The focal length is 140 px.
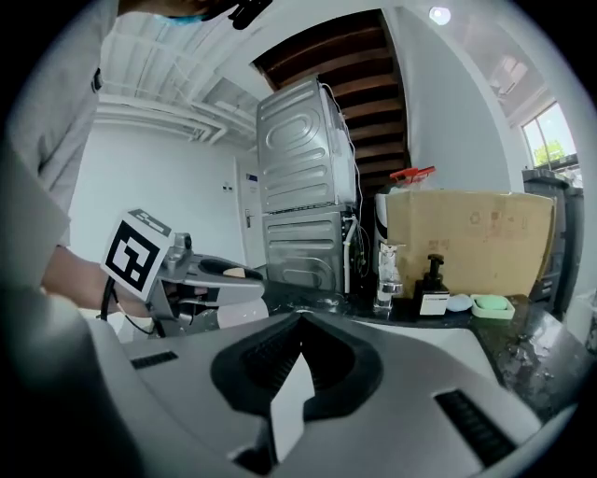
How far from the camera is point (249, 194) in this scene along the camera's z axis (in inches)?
98.74

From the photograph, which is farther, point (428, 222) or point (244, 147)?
point (244, 147)

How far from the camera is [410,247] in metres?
0.303

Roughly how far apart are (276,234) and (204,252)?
5.196 ft

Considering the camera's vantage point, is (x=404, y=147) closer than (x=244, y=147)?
Yes

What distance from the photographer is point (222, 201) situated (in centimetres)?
203.5

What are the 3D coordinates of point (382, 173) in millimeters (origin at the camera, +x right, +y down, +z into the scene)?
(1210, -1016, 1815)

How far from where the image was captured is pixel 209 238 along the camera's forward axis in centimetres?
185.6

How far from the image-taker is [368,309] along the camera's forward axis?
0.318m

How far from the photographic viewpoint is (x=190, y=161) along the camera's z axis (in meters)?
1.523

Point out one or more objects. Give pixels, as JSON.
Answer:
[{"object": "clear bottle", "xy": [385, 275]}, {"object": "large brown cardboard box", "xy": [466, 239]}, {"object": "dark pump dispenser", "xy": [432, 285]}]

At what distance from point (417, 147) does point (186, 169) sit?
10.014 feet

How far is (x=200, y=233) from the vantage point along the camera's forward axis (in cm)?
173.2

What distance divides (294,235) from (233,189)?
2008 millimetres

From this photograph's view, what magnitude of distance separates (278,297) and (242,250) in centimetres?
218.2

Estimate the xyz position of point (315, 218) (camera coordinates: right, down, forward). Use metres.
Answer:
(0.070, -0.112, 0.700)

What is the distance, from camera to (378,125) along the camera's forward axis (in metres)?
1.274

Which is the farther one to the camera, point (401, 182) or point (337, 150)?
point (337, 150)
